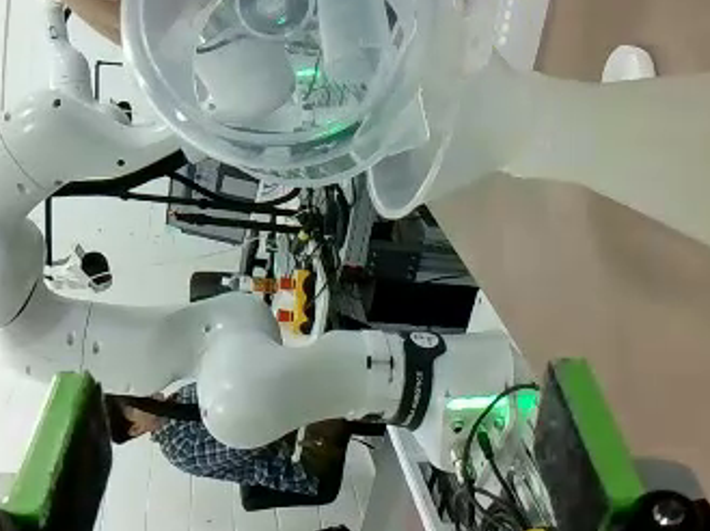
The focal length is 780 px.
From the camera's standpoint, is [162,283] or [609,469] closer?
[609,469]

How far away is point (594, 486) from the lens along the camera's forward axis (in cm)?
10.9

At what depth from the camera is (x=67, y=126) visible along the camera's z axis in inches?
30.75

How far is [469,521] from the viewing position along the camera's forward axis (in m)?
0.968

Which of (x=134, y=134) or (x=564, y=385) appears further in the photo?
(x=134, y=134)

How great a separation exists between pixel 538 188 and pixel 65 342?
21.29 inches

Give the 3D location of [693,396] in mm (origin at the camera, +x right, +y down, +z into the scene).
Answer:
(206, 83, 444)

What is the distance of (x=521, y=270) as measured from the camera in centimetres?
69.9

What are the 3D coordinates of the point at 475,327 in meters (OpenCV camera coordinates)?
(0.169, 0.087, 1.082)

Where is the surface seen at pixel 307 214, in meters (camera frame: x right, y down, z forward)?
(-0.143, -0.152, 2.356)

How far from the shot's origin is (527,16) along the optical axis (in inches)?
26.79

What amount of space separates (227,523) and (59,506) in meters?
3.098

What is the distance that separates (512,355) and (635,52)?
519 millimetres

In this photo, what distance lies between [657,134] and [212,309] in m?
0.704

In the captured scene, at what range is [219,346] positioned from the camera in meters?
0.903

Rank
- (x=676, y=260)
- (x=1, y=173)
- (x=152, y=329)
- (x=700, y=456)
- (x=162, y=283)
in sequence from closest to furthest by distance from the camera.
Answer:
(x=700, y=456), (x=676, y=260), (x=1, y=173), (x=152, y=329), (x=162, y=283)

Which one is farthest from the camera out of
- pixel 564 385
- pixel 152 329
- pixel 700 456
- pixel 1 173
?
pixel 152 329

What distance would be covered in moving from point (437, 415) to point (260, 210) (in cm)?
164.5

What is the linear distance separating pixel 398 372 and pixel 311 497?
1.824 meters

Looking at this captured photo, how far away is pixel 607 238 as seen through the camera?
56.2 centimetres

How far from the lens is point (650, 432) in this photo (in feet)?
1.582

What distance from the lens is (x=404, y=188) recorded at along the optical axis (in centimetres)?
31.8
